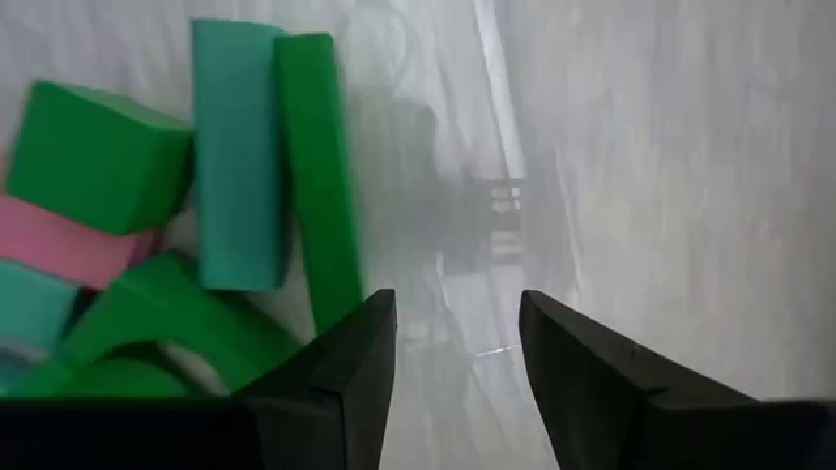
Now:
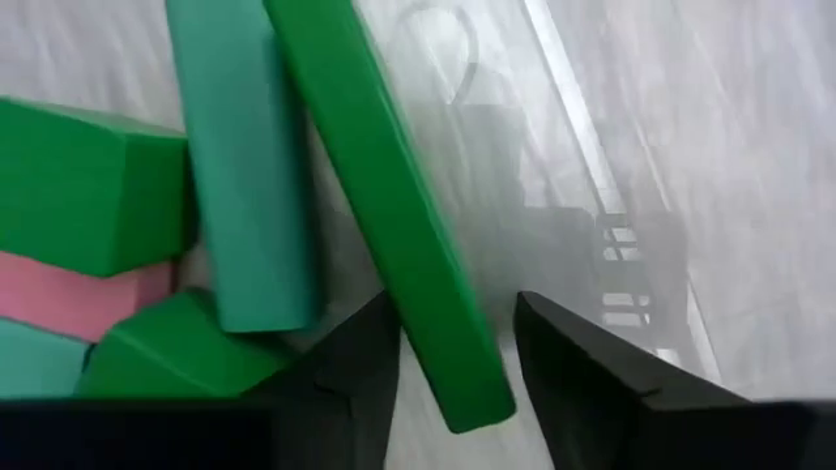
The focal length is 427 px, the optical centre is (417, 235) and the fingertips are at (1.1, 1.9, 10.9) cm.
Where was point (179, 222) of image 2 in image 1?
[173, 198]
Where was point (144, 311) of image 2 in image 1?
[139, 266]
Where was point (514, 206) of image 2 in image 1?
[435, 182]
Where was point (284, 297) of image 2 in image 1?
[256, 266]
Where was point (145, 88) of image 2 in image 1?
[151, 81]
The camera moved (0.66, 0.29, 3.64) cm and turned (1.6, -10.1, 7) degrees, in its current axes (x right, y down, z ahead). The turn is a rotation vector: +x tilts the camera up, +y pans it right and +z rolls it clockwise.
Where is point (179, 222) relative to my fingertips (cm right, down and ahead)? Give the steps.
In image 1: (173, 198)
Lens distortion: small
With the camera's turn undone = (173, 198) rotated by (-1.6, 10.1, -7) degrees = (263, 236)
Shift in x = 263 - 179 = 84 px
Pixels from centre = 263 - 417 = -154 px
Depth = (focal length · move right - pixels from centre · move ahead) / shift = (427 · 0.66 - (-154) · 3.64) / 84 = (281.82 - (-560.56)) / 84 = 842.38 / 84 = 10.0 cm
Right of the camera = (x - centre x) · depth / focal length = (179 - 417) · 10.0 / 427 = -5.6 cm
Down from the camera = (y - centre y) · depth / focal length = (222 - 235) · 10.0 / 427 = -0.3 cm
From the fingertips = (right, down, depth) - fingertips = (-5.6, -0.3, 10.0) - (1.1, 1.9, 10.9) = (-6.7, -2.2, -0.9) cm
Between the fingers? no
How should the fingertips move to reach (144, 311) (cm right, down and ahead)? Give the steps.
In image 1: (139, 266)
Lens distortion: small
With the camera's turn undone = (139, 266) rotated by (-1.6, 10.1, -7) degrees = (241, 301)
Shift in x = 241 - 144 = 97 px
Pixels from centre = 241 - 417 = -176 px
Depth = (focal length · move right - pixels from centre · move ahead) / shift = (427 · 0.66 - (-176) · 3.64) / 97 = (281.82 - (-640.64)) / 97 = 922.46 / 97 = 9.5 cm
Right of the camera = (x - centre x) · depth / focal length = (144 - 417) · 9.5 / 427 = -6.1 cm
Down from the camera = (y - centre y) · depth / focal length = (311 - 235) · 9.5 / 427 = 1.7 cm
From the fingertips = (right, down, depth) - fingertips = (-6.1, 1.7, 9.5) - (1.1, 1.9, 10.9) = (-7.2, -0.2, -1.4) cm
Between the fingers? no
